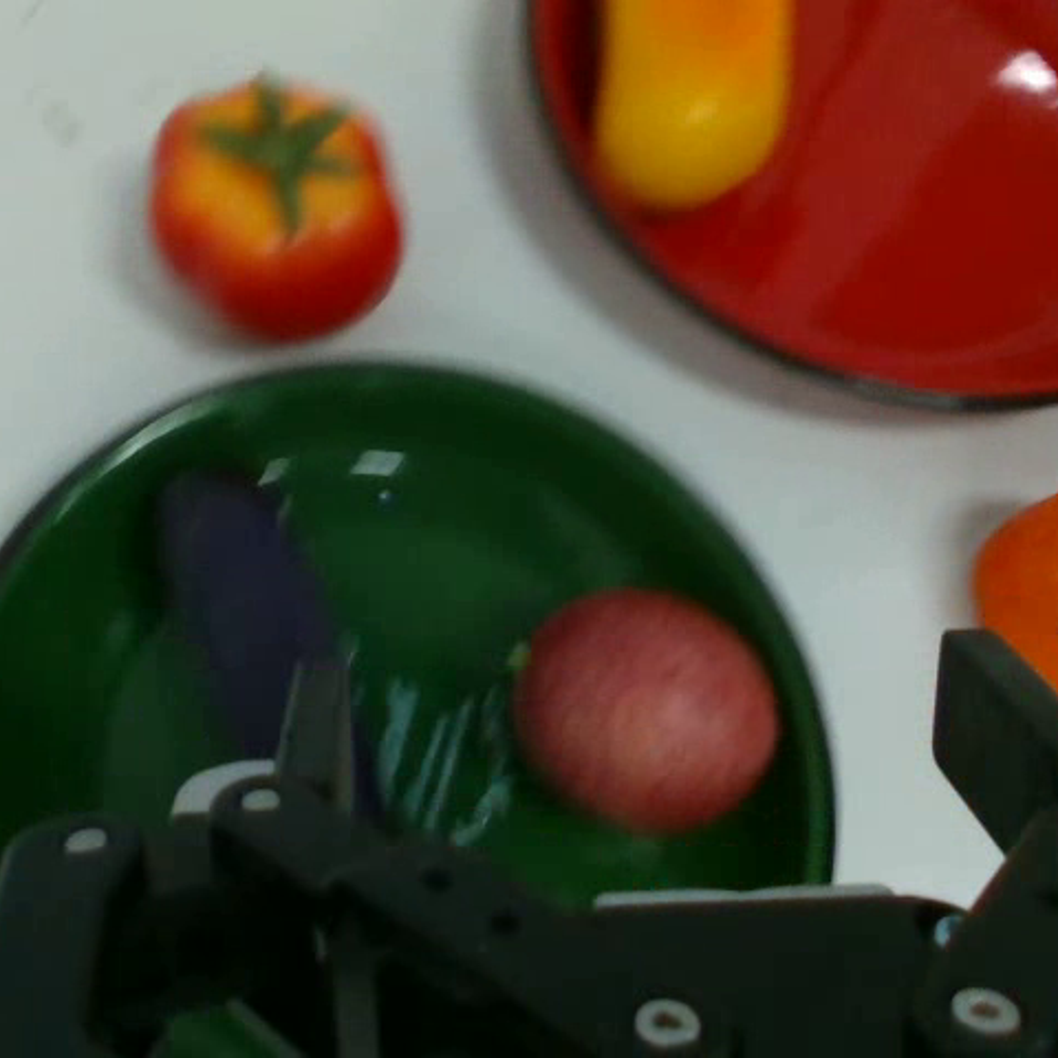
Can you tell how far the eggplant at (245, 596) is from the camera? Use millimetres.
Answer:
Approx. 325 mm.
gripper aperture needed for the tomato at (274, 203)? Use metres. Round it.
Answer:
Approx. 0.06 m.
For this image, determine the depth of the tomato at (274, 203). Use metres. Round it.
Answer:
Approx. 0.36 m.
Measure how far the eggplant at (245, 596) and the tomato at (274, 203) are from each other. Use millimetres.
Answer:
Approx. 108 mm.
